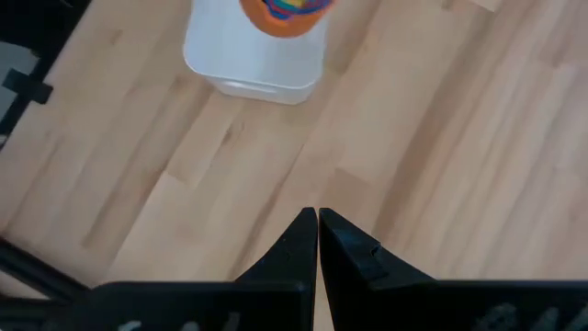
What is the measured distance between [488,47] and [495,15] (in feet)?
0.144

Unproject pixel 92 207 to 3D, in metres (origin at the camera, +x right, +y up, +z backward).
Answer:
(-0.240, -0.049, -0.358)

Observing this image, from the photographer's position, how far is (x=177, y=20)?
376 mm

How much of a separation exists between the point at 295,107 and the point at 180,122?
5.59 inches

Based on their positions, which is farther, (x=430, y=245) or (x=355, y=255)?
(x=430, y=245)

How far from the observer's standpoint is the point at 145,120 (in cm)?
36.6

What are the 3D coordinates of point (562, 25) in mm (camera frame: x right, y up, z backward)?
(341, 178, -373)

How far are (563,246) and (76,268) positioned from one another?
0.580 meters

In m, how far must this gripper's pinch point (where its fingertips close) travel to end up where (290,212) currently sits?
0.250

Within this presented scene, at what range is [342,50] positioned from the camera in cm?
37.2

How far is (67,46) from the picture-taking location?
0.375 m

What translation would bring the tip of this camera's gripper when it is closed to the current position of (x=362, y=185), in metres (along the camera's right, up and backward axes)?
(0.075, -0.003, -0.249)

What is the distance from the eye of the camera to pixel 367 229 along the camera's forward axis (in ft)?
1.163

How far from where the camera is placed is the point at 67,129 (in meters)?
0.366

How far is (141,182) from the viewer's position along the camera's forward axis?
1.182 ft

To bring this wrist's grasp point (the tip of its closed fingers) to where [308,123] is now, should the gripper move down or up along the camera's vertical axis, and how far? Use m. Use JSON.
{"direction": "up", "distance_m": 0.071}

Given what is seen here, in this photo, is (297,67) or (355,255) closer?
(355,255)

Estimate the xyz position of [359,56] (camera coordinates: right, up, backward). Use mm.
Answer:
(85, 137, -371)

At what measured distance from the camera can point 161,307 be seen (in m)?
0.035

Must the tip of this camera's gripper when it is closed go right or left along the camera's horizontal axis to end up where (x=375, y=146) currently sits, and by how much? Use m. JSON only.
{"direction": "right", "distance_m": 0.091}

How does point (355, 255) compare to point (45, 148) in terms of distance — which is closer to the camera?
point (355, 255)

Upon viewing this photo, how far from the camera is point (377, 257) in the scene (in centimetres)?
6.9

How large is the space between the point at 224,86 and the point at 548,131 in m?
0.395

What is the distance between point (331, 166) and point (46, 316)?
0.356 metres

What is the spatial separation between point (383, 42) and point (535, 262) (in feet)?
1.051
